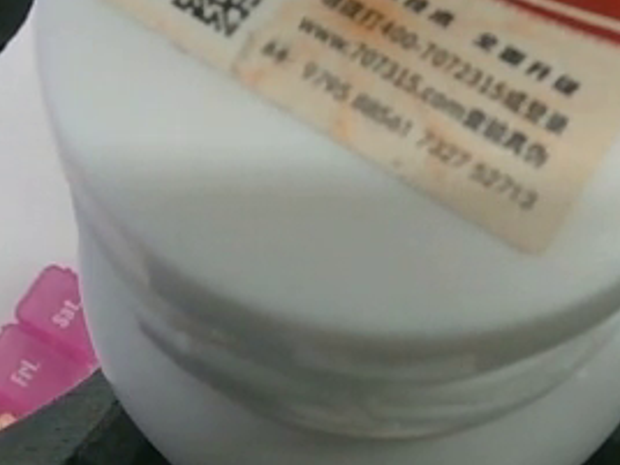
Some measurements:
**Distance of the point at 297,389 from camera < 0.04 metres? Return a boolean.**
false

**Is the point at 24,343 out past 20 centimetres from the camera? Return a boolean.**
true

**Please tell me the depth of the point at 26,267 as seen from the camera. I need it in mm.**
It's 409 millimetres away.

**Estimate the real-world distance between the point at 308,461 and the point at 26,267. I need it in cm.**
My estimate is 36 centimetres.

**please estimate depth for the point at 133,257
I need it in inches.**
The camera is 2 inches from the point at 133,257.

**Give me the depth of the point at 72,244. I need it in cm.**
Its depth is about 41 centimetres.

